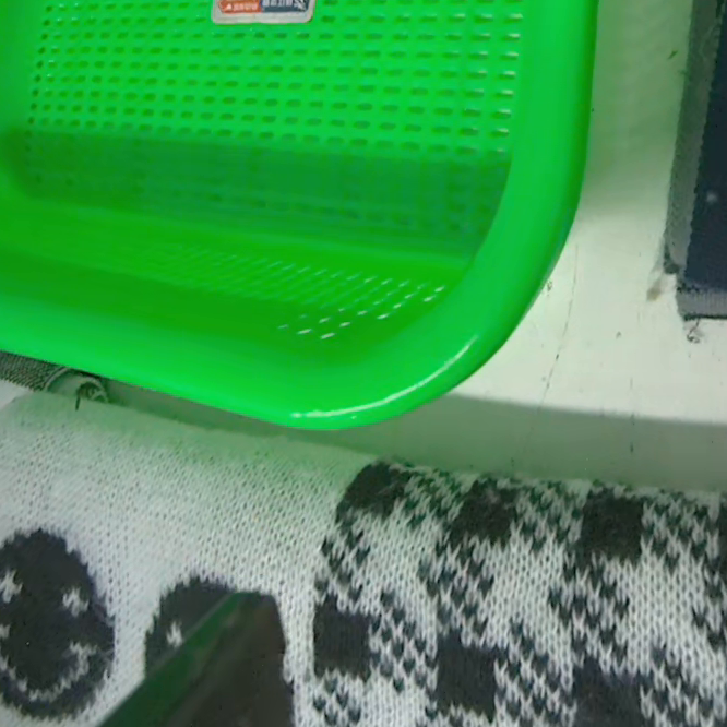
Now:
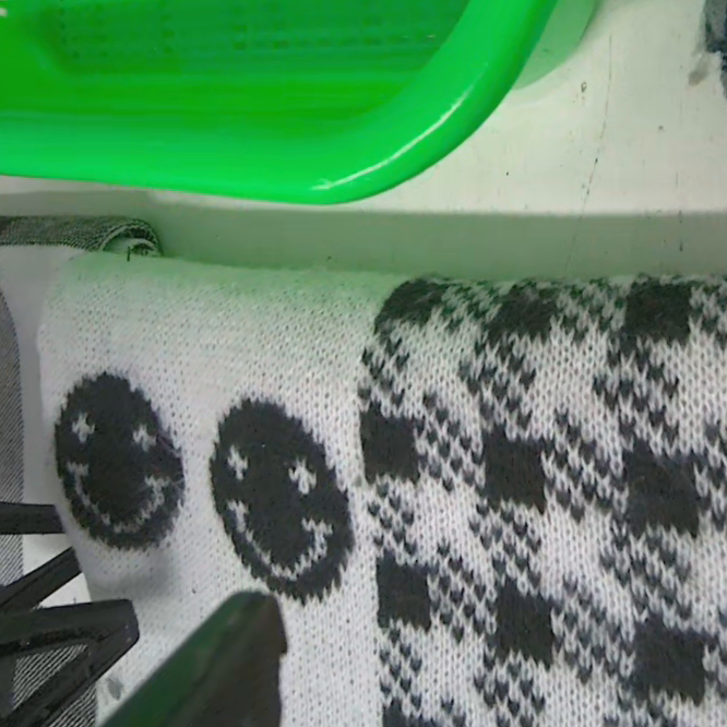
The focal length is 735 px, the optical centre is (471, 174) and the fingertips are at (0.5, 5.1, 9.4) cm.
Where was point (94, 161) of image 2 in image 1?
[64, 343]
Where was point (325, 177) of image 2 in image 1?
[315, 406]
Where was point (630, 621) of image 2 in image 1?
out of view
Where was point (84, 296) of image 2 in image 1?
[27, 445]
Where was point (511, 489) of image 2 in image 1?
[462, 695]
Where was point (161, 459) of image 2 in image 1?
[91, 625]
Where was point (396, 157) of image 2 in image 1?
[386, 401]
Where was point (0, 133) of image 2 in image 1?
out of view
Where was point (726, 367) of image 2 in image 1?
[673, 592]
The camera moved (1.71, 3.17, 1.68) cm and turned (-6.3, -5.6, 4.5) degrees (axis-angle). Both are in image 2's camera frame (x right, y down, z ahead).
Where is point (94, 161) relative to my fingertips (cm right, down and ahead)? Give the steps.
Same point in image 1: (64, 343)
Lens distortion: small, but non-square pixels can throw off triangulation
Estimated depth ≈ 19.3 cm
Right of the camera = (x - centre x) * depth / focal length = (94 - 471) * 19.3 / 735 = -9.9 cm
Down from the camera = (y - centre y) * depth / focal length = (161 - 174) * 19.3 / 735 = -0.3 cm
From the fingertips = (right, down, depth) - fingertips = (-9.9, -0.3, 19.3) - (0.5, 5.1, 9.4) = (-10.4, -5.4, 9.9) cm
Would closing now pinch that exact spot? no
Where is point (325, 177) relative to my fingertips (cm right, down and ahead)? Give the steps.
Same point in image 1: (315, 406)
Lens distortion: small, but non-square pixels can throw off triangulation
Estimated depth ≈ 15.3 cm
Right of the camera = (x - centre x) * depth / focal length = (325 - 471) * 15.3 / 735 = -3.0 cm
Down from the camera = (y - centre y) * depth / focal length = (177 - 174) * 15.3 / 735 = 0.1 cm
From the fingertips = (right, down, depth) - fingertips = (-3.0, 0.1, 15.3) - (0.5, 5.1, 9.4) = (-3.5, -5.0, 5.9) cm
Would closing now pinch that exact spot? no
